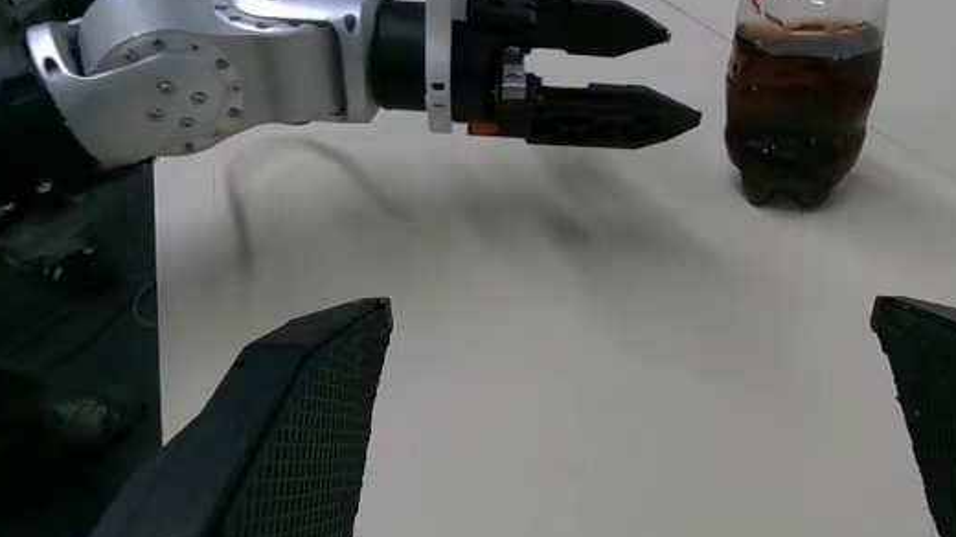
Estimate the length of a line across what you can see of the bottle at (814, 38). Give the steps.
Real span ≈ 6.4 cm
Opposite edges: (737, 25), (882, 50)
Apparent span = √((882 − 737)² + (50 − 25)²) = 147 px
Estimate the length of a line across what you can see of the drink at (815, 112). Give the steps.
Real span ≈ 6.3 cm
Opposite edges: (729, 109), (869, 115)
Apparent span = √((869 − 729)² + (115 − 109)²) = 140 px
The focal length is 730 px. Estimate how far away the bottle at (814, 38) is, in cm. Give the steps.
Distance = focal length × real span / apparent span = 730 × 6.4 / 147 = 31.8 cm
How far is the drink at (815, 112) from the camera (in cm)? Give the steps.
Distance = focal length × real span / apparent span = 730 × 6.3 / 140 = 32.9 cm
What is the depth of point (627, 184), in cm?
39.2
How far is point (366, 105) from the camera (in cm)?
32.0
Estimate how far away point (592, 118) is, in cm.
31.2
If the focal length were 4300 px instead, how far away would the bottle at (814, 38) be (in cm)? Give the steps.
Distance = focal length × real span / apparent span = 4300 × 6.4 / 147 = 187.2 cm
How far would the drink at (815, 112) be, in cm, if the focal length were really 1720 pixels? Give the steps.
Distance = focal length × real span / apparent span = 1720 × 6.3 / 140 = 77.4 cm
